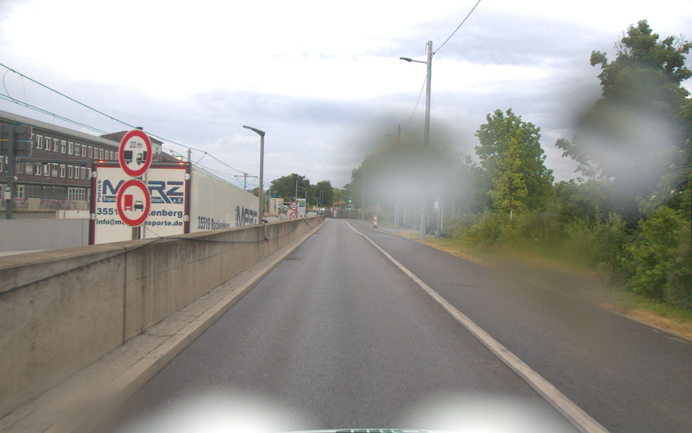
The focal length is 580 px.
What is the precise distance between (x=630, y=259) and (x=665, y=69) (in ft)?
37.8

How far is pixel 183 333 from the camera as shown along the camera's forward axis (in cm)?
679

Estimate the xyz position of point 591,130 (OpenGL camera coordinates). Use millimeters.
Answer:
(8928, 2946, -21674)

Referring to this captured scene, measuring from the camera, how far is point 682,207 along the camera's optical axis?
46.0ft

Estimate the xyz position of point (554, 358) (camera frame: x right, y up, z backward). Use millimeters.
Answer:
(2089, -1425, -5978)

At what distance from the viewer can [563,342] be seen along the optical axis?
678 cm

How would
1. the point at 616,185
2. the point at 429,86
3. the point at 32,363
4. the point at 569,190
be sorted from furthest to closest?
1. the point at 429,86
2. the point at 569,190
3. the point at 616,185
4. the point at 32,363

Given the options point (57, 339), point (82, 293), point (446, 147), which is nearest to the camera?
point (57, 339)

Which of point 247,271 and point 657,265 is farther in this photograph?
point 247,271

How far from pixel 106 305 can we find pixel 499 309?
19.5 ft

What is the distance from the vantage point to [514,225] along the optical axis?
24273mm

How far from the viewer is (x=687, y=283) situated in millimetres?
9813

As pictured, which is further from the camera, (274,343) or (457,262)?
(457,262)

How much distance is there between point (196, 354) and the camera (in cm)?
617

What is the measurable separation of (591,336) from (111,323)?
5.46 metres

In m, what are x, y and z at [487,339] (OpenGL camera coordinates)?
(1.65, -1.46, -7.04)

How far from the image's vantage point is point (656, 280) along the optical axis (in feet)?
38.1

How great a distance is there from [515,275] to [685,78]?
11.1 metres

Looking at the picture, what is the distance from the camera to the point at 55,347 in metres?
4.48

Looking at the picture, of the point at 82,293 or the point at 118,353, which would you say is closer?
the point at 82,293

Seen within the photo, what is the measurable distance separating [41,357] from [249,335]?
3123 mm

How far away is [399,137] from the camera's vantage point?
6553 cm

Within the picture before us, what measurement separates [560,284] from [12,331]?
11.1 m
